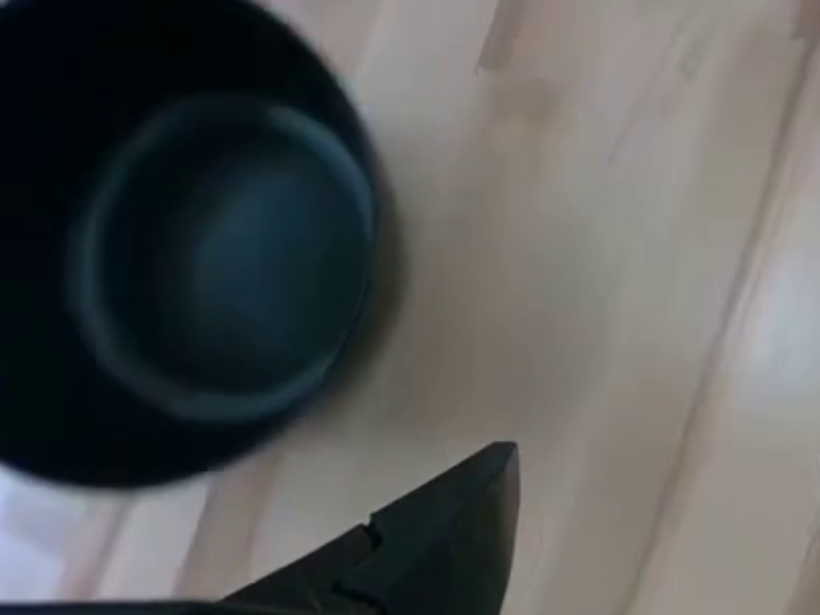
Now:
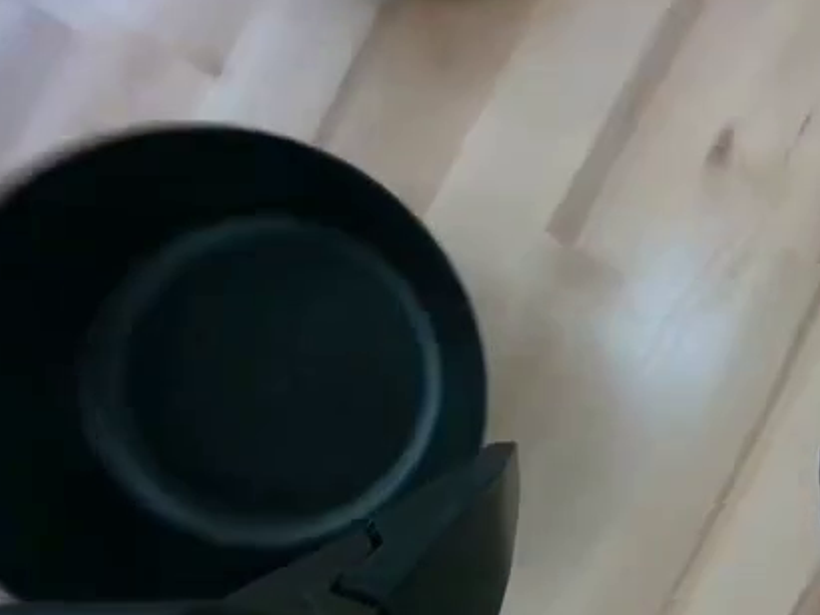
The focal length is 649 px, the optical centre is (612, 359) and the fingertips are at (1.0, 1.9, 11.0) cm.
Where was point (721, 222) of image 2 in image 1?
[668, 14]
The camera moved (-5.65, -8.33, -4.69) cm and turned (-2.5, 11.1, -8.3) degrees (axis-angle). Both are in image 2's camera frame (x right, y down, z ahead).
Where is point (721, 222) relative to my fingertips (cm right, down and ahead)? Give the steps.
Match in image 1: (668, 14)
Lens distortion: small
Without the rotation = (668, 14) rotated by (2.5, -11.1, 8.3) degrees = (595, -18)
Parallax in y = -18 − 222 = -240 px
Pixels from centre = -18 − 359 = -377 px
Depth = (focal length × move down − pixels from centre × move ahead) / parallax = (649 × (-8.33) − (-377) × (-4.69)) / (-240) = (-5406.17 − 1768.13) / (-240) = -7174.3 / (-240) = 29.9 cm
Right of the camera = (x − centre x) × depth / focal length = (721 − 612) × 29.9 / 649 = 5.0 cm
Down from the camera = (y − centre y) × depth / focal length = (222 − 359) × 29.9 / 649 = -6.3 cm
Offset = (right, down, depth) − fingertips = (5.0, -6.3, 29.9) − (1.0, 1.9, 11.0) = (4.0, -8.2, 18.9) cm
Between the fingers? no
